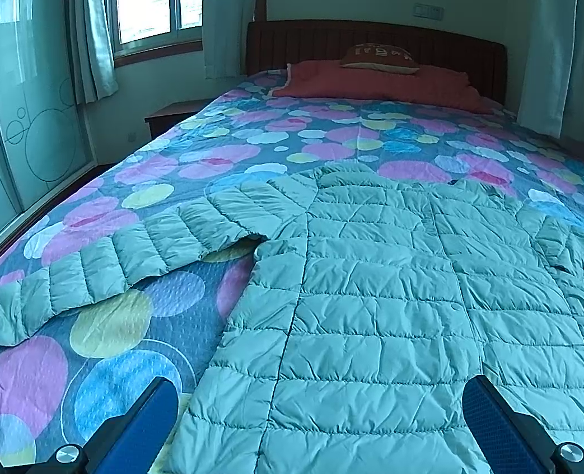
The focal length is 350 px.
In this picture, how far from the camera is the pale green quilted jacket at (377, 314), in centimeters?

The camera is separated from the pale green quilted jacket at (377, 314) by 31.6 centimeters.

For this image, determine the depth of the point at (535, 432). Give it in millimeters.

The distance from the camera to the point at (535, 432) is 59 millimeters.

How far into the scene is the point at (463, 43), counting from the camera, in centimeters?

The point at (463, 43) is at a depth of 154.1 centimeters.

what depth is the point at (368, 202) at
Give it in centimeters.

The distance between the lens and the point at (368, 202) is 50.8 centimeters.

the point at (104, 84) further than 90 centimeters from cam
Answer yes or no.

Yes

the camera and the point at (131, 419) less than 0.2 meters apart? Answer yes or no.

Yes

